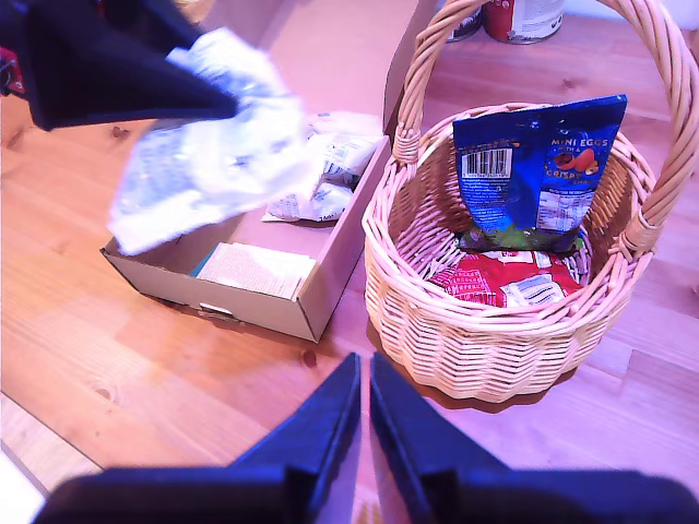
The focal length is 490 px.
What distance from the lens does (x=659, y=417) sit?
34.6 centimetres

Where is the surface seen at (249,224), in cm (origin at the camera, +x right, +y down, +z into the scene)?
(-11.1, -4.2, 51.2)

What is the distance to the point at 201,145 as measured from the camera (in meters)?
0.222

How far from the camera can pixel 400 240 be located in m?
0.415

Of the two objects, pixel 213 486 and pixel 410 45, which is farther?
pixel 410 45

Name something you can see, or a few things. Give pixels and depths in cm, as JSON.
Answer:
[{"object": "blue bag", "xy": [541, 170], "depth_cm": 33.6}]

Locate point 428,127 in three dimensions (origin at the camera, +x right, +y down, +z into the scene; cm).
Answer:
(8.2, -15.7, 56.3)

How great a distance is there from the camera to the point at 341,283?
1.382 ft

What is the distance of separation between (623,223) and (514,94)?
11.32 inches

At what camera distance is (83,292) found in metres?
0.494

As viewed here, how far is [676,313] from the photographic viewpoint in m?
0.389

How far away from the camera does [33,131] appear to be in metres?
0.683

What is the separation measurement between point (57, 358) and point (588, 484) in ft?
1.635

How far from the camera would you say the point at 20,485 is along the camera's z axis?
14.96 inches

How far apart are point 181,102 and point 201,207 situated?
0.047 metres

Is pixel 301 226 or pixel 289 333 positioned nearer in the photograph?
pixel 289 333

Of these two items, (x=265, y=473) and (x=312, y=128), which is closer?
(x=265, y=473)

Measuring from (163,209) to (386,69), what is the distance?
13.47 inches
